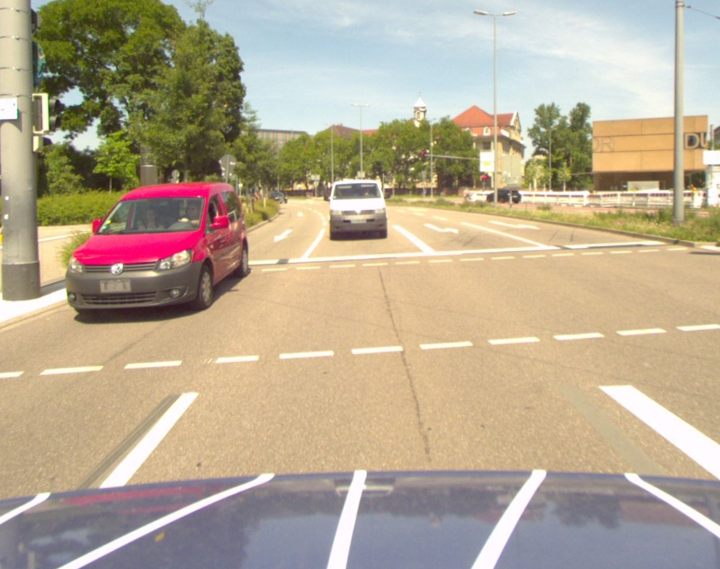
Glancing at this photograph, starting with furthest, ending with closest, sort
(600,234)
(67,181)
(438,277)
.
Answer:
1. (67,181)
2. (600,234)
3. (438,277)

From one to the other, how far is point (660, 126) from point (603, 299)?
4600cm

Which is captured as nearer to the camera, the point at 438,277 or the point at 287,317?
the point at 287,317

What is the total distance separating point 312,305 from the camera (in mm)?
8071

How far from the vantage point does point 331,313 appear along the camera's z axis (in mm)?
7564

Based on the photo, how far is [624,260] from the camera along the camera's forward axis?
37.3 ft

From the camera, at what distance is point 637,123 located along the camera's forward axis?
150ft

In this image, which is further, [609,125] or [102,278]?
[609,125]

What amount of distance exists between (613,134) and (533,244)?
3888cm

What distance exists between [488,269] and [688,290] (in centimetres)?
352

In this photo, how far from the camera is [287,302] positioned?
831 cm

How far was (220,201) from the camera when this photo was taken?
29.4 feet

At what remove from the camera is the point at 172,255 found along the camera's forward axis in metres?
6.89

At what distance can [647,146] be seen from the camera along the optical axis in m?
45.7

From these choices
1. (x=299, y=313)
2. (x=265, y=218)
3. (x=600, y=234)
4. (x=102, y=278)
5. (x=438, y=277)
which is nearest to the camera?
(x=102, y=278)

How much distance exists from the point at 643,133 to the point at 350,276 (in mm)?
45325

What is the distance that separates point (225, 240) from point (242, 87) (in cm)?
4094

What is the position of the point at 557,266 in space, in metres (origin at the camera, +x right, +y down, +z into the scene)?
(4.03, -0.41, 10.82)

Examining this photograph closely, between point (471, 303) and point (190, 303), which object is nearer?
point (190, 303)

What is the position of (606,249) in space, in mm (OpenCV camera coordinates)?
(6110, -895, 13067)

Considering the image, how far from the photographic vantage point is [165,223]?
31.1ft

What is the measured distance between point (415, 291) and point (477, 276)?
1781mm

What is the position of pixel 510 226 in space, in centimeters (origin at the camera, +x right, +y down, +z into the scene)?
(608, -241, 2114)
